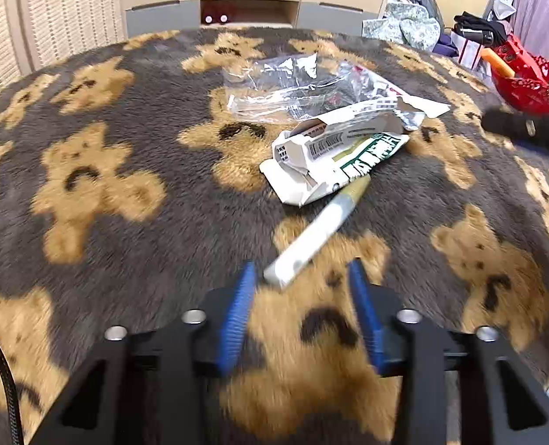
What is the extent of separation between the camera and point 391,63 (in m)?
0.31

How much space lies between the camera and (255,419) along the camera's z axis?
100 mm

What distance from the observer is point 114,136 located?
0.18 metres

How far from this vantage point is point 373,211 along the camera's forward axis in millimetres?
168

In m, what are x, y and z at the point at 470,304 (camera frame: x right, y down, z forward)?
(0.123, 0.056, 0.134)

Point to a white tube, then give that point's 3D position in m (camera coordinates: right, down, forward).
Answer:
[318,233], at (0.024, 0.006, 0.148)

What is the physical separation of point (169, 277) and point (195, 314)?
5.7cm

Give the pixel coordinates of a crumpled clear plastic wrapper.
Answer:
[286,87]

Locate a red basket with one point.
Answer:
[535,85]

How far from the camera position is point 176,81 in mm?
233

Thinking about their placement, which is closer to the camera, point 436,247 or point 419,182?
point 436,247

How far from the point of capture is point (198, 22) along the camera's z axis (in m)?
1.05

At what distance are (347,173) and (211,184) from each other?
0.09 metres

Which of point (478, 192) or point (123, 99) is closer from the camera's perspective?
point (478, 192)

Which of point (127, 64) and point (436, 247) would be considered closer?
point (436, 247)

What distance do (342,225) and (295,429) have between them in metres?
0.12

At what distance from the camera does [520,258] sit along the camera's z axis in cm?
15.3

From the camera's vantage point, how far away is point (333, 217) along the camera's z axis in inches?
6.10

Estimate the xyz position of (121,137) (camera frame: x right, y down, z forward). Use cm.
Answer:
(-12.5, -6.4, 18.4)

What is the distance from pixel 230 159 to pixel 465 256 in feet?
0.59
